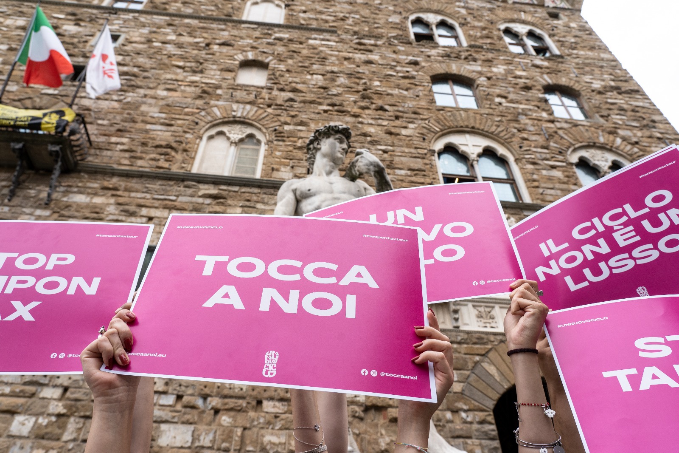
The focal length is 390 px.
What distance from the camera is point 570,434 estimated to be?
1588mm

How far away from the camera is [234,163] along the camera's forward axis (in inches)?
258

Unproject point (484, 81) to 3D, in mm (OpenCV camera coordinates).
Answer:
(3211, -3211, 8602)

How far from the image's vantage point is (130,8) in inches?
363

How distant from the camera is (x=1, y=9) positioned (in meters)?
8.71

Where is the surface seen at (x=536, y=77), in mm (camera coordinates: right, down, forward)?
(4501, -3403, 8883)

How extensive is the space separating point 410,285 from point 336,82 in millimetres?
7220

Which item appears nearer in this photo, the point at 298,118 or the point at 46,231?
the point at 46,231

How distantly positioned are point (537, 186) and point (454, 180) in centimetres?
138

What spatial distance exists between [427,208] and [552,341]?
966mm

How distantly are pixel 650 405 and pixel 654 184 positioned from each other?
119cm

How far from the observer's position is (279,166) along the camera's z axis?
6.35 m

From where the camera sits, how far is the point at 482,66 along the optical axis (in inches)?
356

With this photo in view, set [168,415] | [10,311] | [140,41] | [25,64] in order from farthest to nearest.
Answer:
[140,41]
[25,64]
[168,415]
[10,311]

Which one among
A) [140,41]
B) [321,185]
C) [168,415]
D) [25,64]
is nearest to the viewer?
[321,185]

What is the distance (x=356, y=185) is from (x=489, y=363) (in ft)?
8.84

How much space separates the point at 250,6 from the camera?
10078 mm

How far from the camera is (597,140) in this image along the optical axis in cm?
761

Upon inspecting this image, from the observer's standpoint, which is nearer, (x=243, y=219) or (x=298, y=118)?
(x=243, y=219)

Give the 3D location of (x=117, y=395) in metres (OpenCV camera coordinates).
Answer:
(-0.75, 0.57, 1.30)

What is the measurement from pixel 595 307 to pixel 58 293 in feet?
7.29

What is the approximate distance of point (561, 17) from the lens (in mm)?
11328
